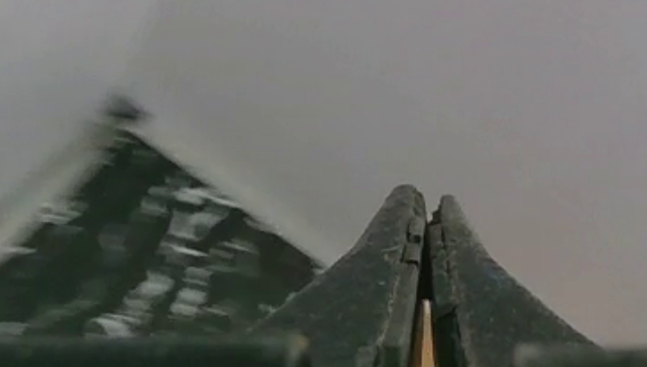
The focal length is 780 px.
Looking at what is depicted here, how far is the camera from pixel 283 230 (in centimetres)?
84.5

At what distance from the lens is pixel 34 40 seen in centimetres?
55.4

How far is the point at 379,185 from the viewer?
0.789 meters

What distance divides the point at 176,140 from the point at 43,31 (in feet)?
0.980

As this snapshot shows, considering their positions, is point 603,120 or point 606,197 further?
point 606,197

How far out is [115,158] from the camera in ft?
2.629

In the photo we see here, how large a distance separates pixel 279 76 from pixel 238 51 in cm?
4.6

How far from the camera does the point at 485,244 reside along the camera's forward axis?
0.784 metres

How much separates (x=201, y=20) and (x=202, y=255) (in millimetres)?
226

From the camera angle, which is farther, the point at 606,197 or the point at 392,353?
the point at 606,197

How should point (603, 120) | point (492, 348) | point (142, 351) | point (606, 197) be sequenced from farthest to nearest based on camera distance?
point (606, 197) → point (603, 120) → point (492, 348) → point (142, 351)

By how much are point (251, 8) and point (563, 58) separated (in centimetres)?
28.9

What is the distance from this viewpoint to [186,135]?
0.848 meters

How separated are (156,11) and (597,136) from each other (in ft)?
1.422

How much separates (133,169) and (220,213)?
0.317ft

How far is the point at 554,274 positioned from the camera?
77.4 centimetres

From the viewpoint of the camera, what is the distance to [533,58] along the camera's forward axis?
0.638 meters

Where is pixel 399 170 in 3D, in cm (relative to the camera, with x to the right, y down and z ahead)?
(7.8, -1.3, 76.9)

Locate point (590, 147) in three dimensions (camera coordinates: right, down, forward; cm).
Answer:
(24.0, -3.1, 66.8)

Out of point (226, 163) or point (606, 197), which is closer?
point (606, 197)

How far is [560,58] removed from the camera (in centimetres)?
62.7

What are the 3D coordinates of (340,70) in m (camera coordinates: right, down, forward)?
(0.018, -0.105, 0.722)

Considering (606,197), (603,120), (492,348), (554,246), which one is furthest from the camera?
(554,246)
